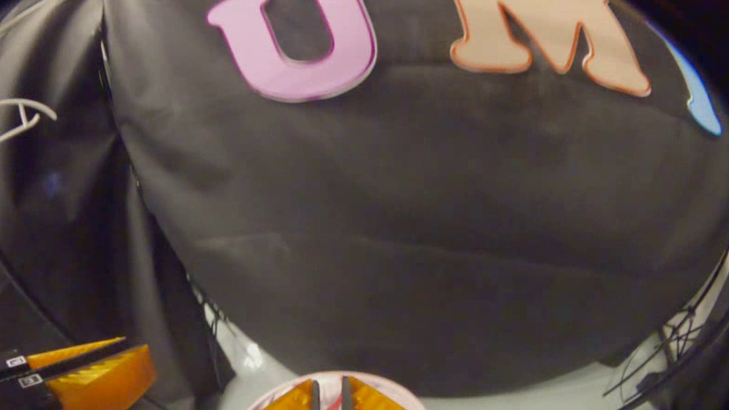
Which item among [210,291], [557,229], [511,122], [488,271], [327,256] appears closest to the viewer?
[511,122]

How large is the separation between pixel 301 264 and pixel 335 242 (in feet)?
0.311

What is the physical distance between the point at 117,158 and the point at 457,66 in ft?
2.285

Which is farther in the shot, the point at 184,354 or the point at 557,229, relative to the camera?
the point at 184,354

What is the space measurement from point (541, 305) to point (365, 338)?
391 millimetres

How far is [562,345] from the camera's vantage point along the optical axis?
50.3cm

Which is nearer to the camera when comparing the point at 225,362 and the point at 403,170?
the point at 403,170

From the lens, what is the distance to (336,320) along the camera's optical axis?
23.26 inches

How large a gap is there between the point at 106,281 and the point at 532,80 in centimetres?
88.4

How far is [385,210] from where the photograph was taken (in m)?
0.477

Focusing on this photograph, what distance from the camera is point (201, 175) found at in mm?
522

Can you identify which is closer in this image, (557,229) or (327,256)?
(557,229)

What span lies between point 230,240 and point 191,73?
0.395m

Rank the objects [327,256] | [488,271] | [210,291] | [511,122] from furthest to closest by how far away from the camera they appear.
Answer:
[210,291], [327,256], [488,271], [511,122]

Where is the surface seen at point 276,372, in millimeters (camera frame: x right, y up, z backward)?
(-248, -543, -701)

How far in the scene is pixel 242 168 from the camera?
0.503 m

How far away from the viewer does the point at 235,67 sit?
1.397 feet

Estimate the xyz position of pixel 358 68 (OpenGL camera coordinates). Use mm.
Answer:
(-1, 227, -391)

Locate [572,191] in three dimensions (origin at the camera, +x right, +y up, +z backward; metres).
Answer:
(0.323, 0.044, -0.382)

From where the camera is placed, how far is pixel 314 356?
669 millimetres

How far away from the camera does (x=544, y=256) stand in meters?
0.438

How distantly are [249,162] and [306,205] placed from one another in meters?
0.136

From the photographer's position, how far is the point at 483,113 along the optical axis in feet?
1.240
